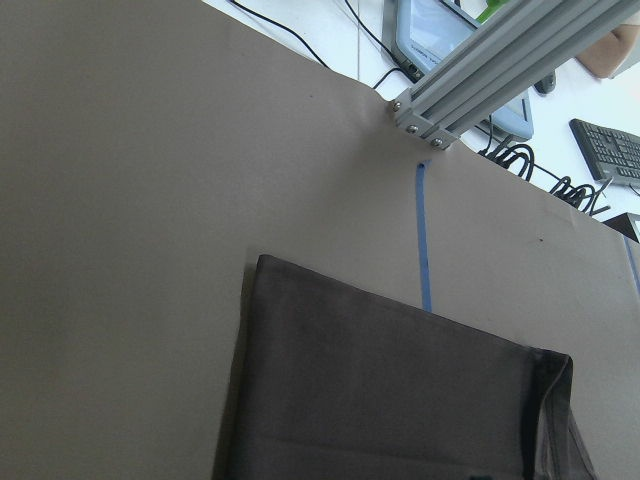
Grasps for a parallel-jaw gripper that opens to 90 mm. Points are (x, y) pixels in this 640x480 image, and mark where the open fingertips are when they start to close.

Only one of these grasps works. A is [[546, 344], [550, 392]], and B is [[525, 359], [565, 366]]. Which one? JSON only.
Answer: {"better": "B", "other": "slips"}

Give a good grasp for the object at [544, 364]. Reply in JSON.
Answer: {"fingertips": [[525, 369], [573, 389]]}

